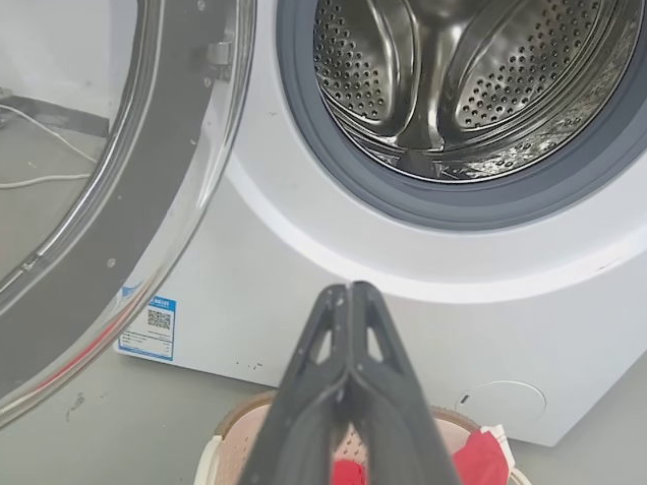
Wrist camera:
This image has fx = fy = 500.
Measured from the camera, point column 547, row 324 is 53.5 centimeters away.
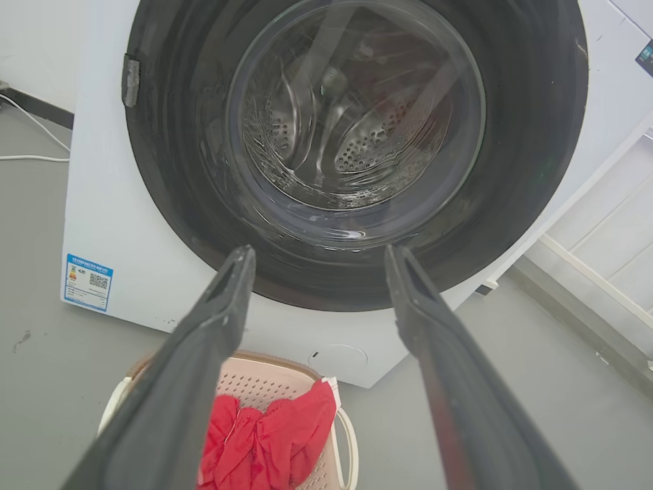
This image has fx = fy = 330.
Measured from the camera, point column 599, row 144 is 40.4 centimeters away.
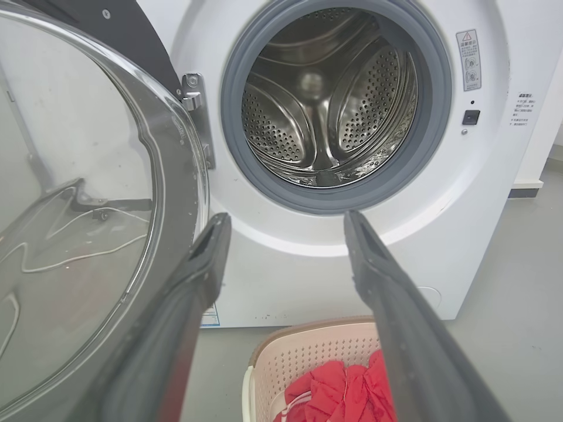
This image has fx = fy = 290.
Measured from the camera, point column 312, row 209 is 50.9 centimeters away.
